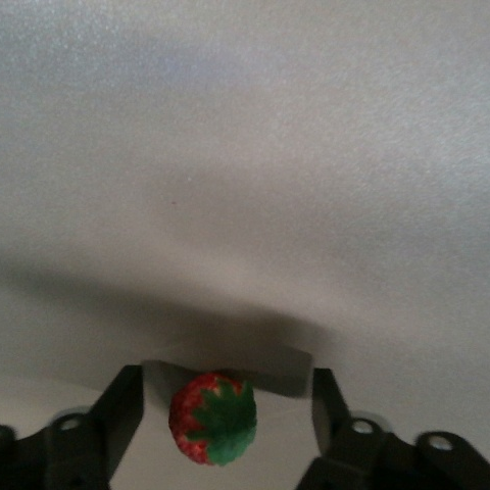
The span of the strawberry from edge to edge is three centimetres.
